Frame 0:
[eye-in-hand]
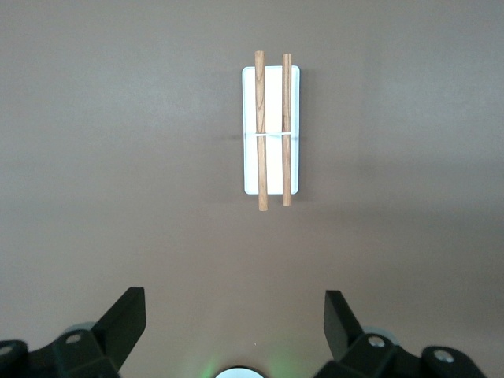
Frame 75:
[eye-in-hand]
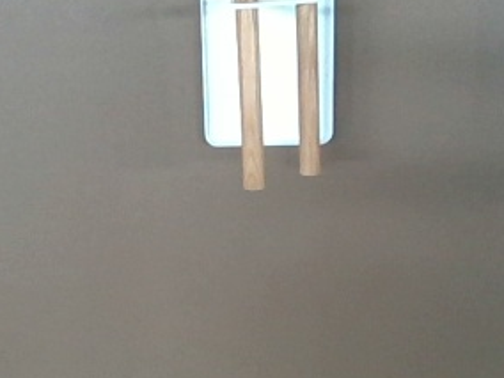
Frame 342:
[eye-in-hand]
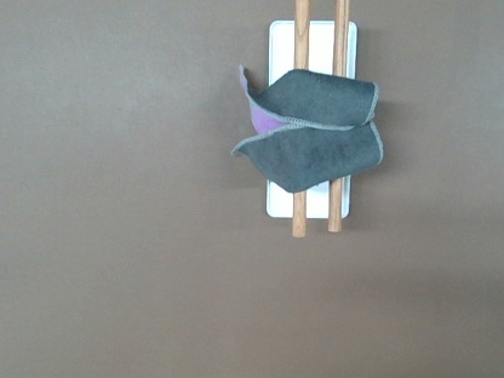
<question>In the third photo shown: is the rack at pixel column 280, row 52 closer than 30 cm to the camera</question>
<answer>no</answer>
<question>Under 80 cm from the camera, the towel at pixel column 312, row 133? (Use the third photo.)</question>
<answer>yes</answer>
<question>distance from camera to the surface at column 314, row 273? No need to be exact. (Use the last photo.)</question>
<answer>Approximately 62 cm.</answer>
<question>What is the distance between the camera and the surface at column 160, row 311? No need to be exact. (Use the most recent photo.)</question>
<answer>Estimated at 64 cm.</answer>
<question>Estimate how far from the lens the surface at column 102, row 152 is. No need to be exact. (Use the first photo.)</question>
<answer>Close to 62 cm.</answer>
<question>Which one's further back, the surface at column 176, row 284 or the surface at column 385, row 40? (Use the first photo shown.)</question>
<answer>The surface at column 176, row 284, by depth.</answer>
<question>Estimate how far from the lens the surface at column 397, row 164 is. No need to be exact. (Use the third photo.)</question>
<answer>Depth: 60 cm.</answer>
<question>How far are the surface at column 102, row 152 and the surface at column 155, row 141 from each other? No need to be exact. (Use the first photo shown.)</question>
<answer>Estimated: 11 cm.</answer>
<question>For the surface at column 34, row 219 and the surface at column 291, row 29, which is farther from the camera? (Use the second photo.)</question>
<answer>The surface at column 34, row 219 is further.</answer>
